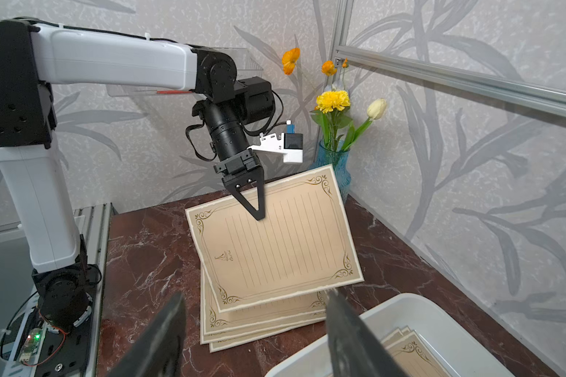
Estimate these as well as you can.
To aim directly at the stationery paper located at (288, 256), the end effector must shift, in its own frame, down.
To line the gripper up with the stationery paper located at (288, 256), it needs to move 5.3 centimeters to the right.
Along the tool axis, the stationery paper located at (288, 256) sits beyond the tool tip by 24.0 centimeters.
